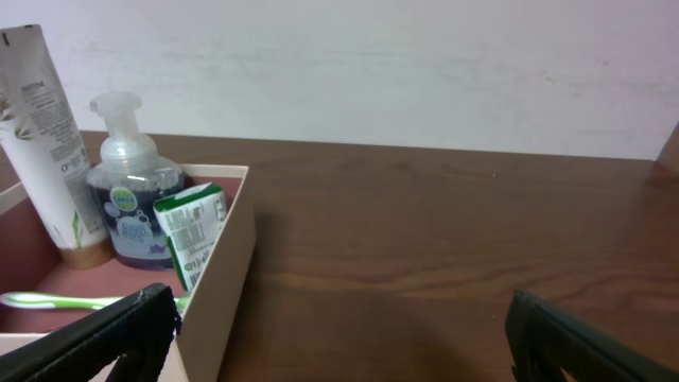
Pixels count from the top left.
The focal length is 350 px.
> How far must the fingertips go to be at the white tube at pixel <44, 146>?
29.5 cm away.
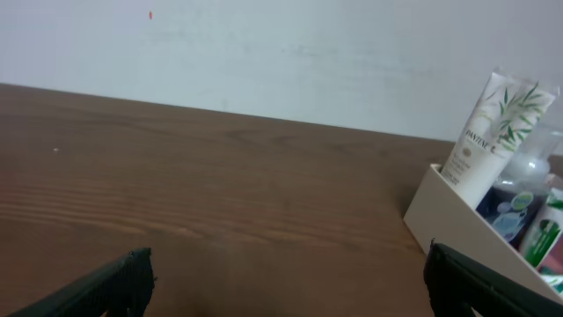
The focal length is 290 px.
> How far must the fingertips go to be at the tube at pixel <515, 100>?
28.9 cm away.
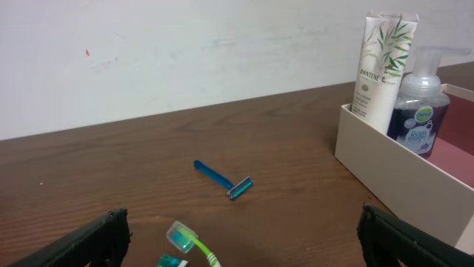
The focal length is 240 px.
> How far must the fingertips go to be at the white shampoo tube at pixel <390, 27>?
27.8 cm away.
